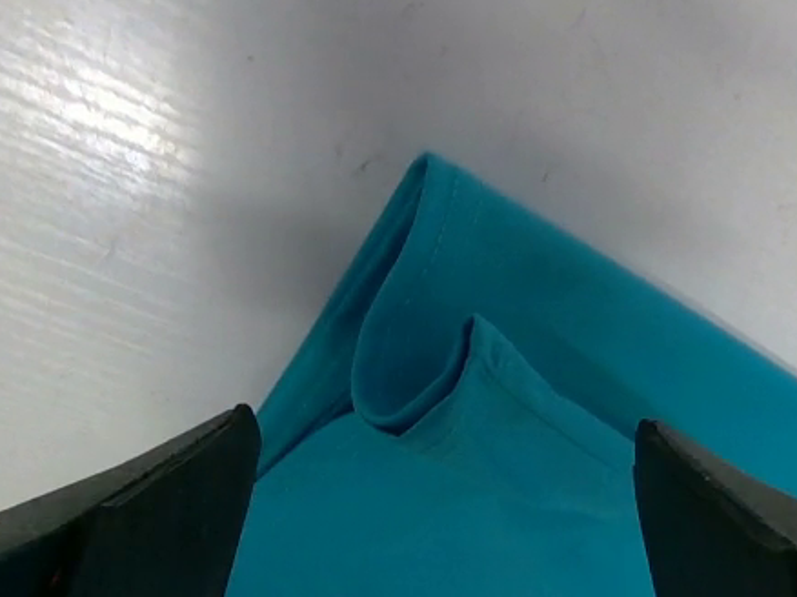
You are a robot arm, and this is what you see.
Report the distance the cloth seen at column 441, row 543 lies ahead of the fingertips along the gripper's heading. roughly 0.031 meters
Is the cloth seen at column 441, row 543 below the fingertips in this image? yes
